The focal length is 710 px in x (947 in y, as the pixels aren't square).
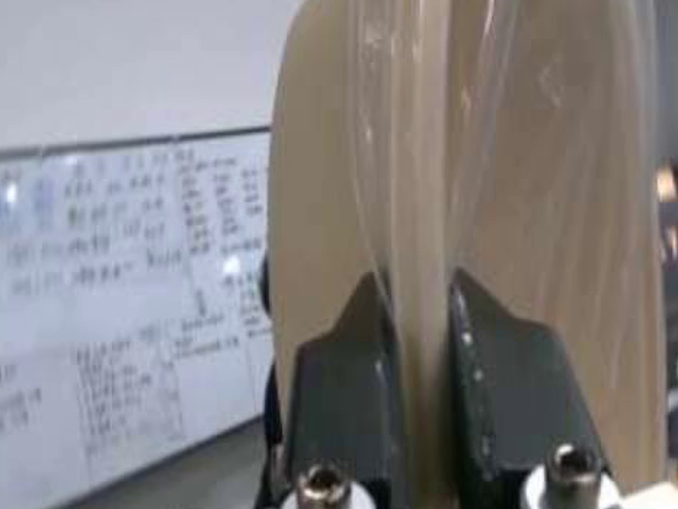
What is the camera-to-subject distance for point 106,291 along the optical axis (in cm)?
257.3

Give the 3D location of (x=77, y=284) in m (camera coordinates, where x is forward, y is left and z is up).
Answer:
(2.504, 0.914, -0.080)

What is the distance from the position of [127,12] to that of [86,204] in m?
0.643

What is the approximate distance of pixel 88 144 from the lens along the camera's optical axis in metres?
2.634

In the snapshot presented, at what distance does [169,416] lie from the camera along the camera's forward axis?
2673 mm

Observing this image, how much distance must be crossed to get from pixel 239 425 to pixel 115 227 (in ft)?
2.523

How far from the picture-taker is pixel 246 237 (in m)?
3.001

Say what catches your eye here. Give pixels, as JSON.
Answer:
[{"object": "bowl", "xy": [473, 175]}]

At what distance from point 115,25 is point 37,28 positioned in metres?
0.302

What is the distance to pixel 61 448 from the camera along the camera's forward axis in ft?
7.864

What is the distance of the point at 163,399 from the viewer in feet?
8.747

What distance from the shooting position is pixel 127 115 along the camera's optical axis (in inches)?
108.91

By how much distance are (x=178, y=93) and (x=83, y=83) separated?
0.389m

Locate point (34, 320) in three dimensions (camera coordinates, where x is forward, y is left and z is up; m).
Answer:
(2.393, 1.020, -0.167)

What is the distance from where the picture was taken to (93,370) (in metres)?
2.499
